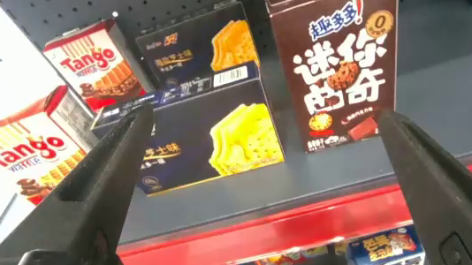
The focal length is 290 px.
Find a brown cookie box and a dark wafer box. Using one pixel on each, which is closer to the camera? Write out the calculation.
Brown cookie box: at (340, 68), depth ~ 23.4 cm
Dark wafer box: at (212, 139), depth ~ 27.1 cm
Comparison: 23.4 < 27.1
Answer: brown cookie box
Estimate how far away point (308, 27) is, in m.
0.211
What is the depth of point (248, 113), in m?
0.253
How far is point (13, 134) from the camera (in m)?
0.258
